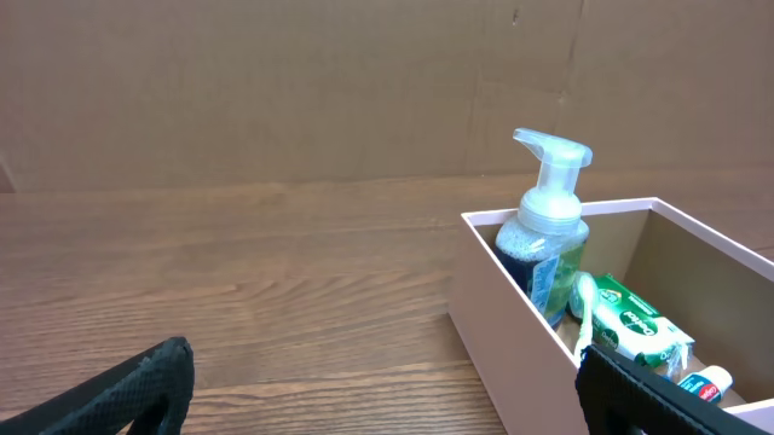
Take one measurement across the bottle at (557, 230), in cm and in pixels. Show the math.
Actual size: about 6.0 cm
Edges: (506, 222), (587, 236)
Size in the image = sqrt((587 - 506)^2 + (236 - 222)^2) = 82 px
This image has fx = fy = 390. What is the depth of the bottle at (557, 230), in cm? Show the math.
Depth = focal length * actual size / size in the image = 390 * 6.0 / 82 = 28.5 cm
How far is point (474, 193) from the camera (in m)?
0.587
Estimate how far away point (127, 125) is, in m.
0.535
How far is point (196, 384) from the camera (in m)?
0.288
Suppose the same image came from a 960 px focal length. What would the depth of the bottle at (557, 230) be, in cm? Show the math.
Depth = focal length * actual size / size in the image = 960 * 6.0 / 82 = 70.2 cm
